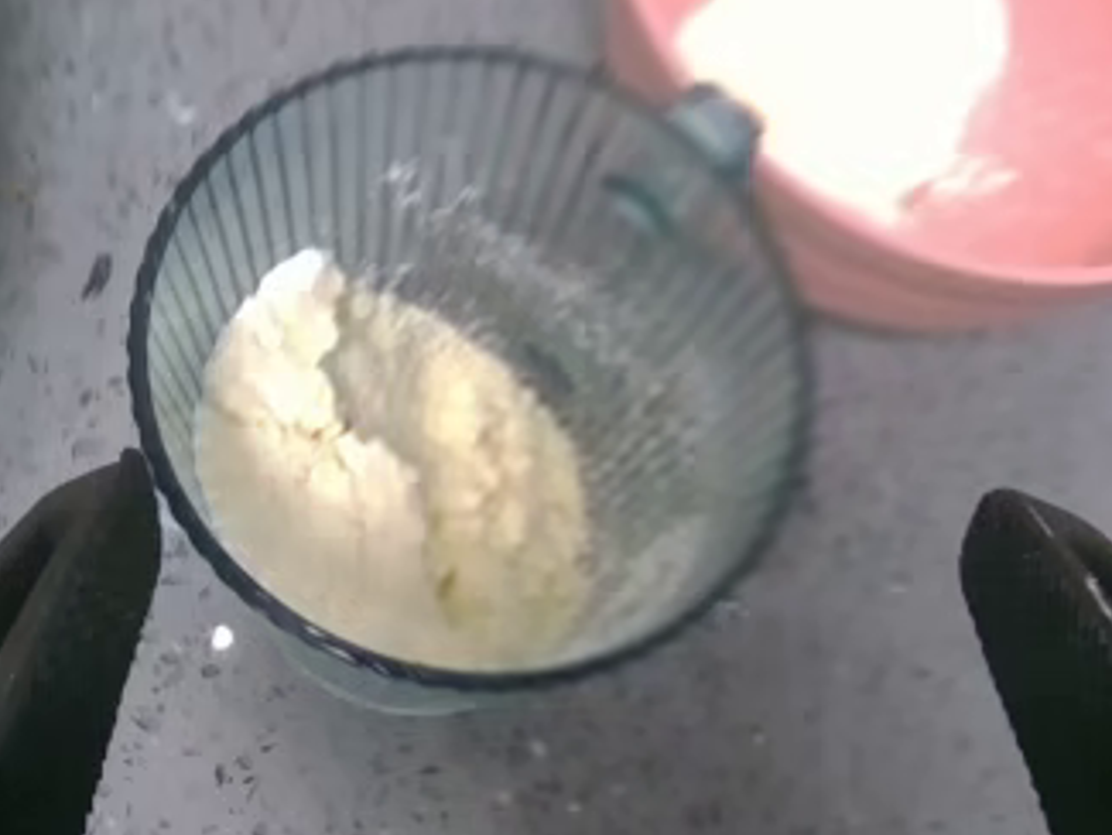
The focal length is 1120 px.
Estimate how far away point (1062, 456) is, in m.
0.27
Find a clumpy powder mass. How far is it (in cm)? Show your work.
Location: (388, 467)
Endpoints: (212, 361), (580, 605)
Apparent span = √((580 − 212)² + (605 − 361)²) = 442 px
Real span ≈ 6.4 cm
Depth = focal length × real span ÷ apparent span = 1120 × 6.4 ÷ 442 = 16.2 cm
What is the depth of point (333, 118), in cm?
14.9
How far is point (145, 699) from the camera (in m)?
0.23
